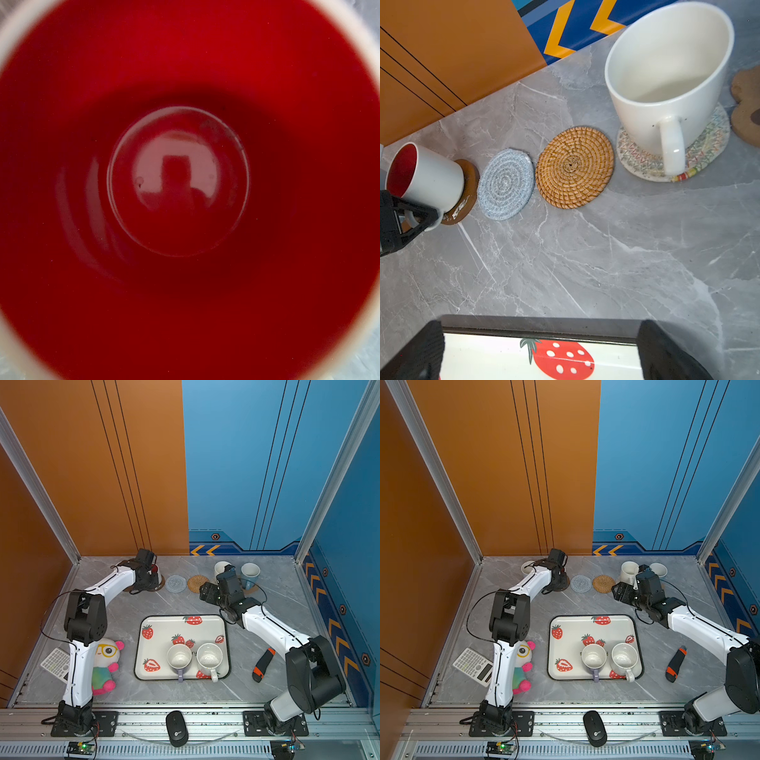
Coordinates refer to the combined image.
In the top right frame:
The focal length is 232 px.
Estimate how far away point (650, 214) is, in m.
0.240
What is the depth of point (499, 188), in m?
0.349
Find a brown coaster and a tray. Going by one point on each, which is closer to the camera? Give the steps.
Brown coaster: pixel (470, 186), depth ≈ 37.4 cm
Tray: pixel (493, 372), depth ≈ 26.7 cm
Compare the depths: 26.7 < 37.4
Closer to the camera: tray
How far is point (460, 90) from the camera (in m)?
0.476
